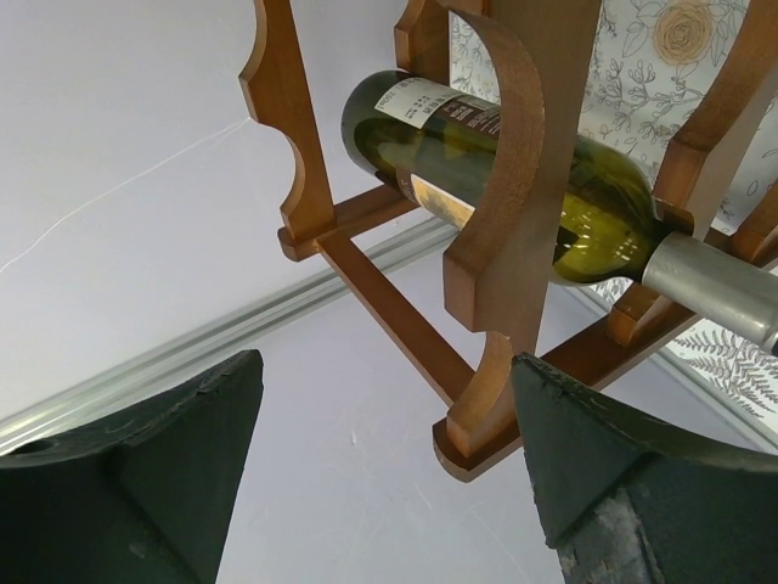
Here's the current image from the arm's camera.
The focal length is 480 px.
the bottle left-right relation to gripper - Right.
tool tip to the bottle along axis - 178 mm.
